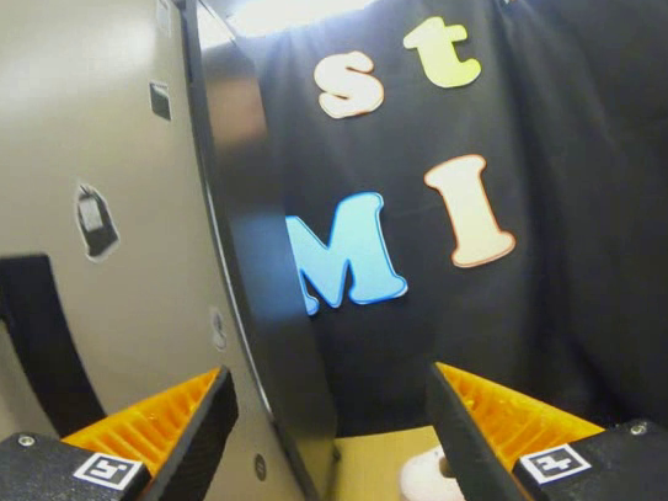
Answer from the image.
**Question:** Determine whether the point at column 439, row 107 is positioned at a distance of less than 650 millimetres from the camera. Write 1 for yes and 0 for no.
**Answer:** 0

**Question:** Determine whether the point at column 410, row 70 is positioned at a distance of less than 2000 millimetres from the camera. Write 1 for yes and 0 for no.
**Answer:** 1

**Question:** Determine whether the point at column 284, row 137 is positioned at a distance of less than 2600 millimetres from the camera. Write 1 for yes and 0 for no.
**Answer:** 1

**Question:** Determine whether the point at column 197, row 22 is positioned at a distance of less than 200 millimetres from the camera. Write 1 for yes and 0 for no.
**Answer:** 0

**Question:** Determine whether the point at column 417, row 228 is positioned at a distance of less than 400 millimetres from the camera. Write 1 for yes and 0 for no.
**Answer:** 0

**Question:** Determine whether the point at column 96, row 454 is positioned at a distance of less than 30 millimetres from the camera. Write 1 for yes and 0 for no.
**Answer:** 0

